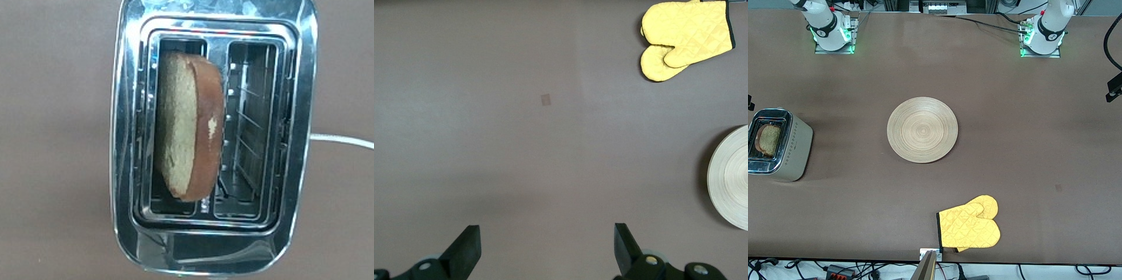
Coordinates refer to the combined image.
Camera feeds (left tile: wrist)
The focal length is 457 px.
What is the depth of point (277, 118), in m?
0.355
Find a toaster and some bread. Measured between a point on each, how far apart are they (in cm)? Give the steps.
Toaster: pixel (213, 5), depth ≈ 33.2 cm
Bread: pixel (188, 139), depth ≈ 31.9 cm
Difference across the image ≈ 10.0 cm
Depth difference = 33.2 − 31.9 = 1.3 cm
Total distance = √(difference across the image² + depth difference²) = √(10.0² + 1.3²) = 10.1 cm
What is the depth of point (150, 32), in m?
0.339
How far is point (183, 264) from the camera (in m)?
0.377
